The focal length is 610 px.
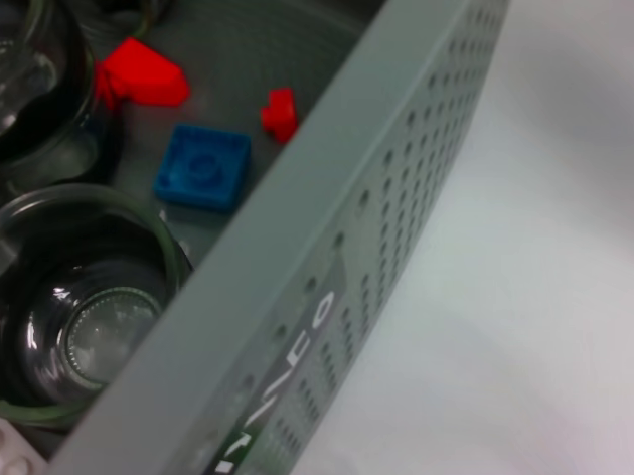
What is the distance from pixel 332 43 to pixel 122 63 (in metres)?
0.094

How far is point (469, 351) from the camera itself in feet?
0.725

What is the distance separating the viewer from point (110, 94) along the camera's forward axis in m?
0.239

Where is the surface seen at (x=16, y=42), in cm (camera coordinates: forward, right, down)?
(18.2, -8.9, -5.8)

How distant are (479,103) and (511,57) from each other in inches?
1.17

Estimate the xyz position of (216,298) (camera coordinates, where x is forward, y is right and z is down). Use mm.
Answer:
(69, -11, 7)

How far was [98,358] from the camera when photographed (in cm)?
22.5

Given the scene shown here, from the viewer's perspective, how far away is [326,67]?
0.910 ft

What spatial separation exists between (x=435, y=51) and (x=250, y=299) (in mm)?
42

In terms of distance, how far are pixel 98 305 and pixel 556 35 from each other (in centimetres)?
22.9

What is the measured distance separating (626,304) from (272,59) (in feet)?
0.585

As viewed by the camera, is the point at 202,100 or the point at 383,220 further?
the point at 202,100

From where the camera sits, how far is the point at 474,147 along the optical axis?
0.257 m

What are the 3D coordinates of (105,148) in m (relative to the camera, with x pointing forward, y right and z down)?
(0.236, -0.081, -0.034)

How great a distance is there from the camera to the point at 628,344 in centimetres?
22.0

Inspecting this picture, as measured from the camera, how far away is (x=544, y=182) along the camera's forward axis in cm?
24.9

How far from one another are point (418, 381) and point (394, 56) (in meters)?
0.156

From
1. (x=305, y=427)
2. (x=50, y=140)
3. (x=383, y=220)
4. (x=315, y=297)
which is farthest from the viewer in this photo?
(x=50, y=140)

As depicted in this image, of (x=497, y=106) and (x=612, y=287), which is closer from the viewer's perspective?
(x=612, y=287)

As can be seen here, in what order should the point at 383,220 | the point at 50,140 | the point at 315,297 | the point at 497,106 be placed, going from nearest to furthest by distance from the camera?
1. the point at 315,297
2. the point at 383,220
3. the point at 50,140
4. the point at 497,106

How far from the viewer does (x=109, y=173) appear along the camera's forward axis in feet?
0.815

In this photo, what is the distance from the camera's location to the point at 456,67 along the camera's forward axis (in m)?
0.145

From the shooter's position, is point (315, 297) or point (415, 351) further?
point (415, 351)
